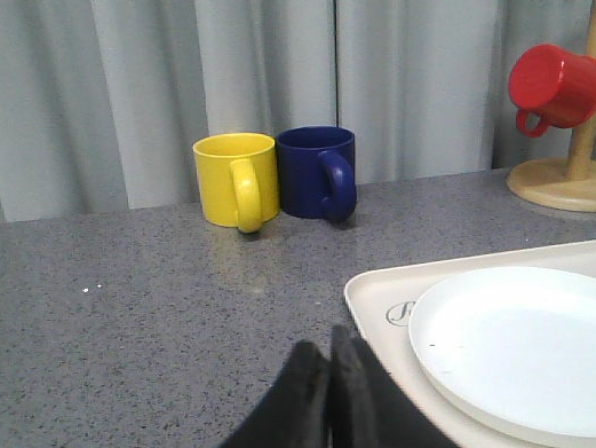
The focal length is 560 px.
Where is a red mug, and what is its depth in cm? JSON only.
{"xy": [557, 85], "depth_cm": 54.0}
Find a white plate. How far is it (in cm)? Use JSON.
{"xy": [557, 358], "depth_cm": 38.8}
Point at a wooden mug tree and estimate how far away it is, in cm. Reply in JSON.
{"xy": [580, 183], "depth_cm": 64.7}
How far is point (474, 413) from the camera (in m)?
0.340
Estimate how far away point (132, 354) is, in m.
0.417
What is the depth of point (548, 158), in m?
0.732
